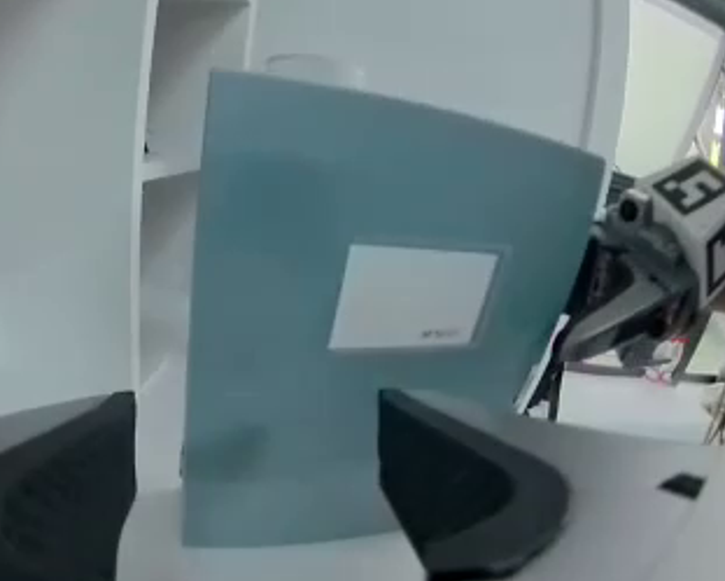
Ranking the book near (x=378, y=313) and the point at (x=92, y=106) by distance from the camera, which comes out farther?
point at (x=92, y=106)
Where along the depth axis is the point at (x=92, y=199), counting from the camera (millimetres)? A rough figure will do.
236
Camera-to-point at (x=350, y=444) range (millimetres)? A rough figure will do.
219
What distance separates the point at (x=8, y=388) from the camera (millimetres)? A rough figure will do.
266
Find the depth of the point at (x=262, y=407). In millimetres, please. A rough figure will do.
182
Depth of the point at (x=292, y=157) from the viewer (millimetres)? A rough figure will do.
127
